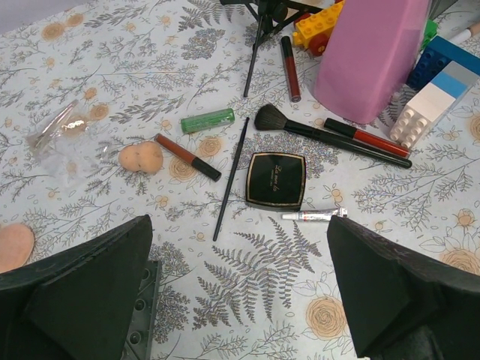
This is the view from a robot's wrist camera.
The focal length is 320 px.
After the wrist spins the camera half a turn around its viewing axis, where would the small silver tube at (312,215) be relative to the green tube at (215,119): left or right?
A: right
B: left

B: left

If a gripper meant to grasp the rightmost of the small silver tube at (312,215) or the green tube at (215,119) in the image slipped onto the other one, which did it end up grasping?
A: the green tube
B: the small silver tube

A: the green tube

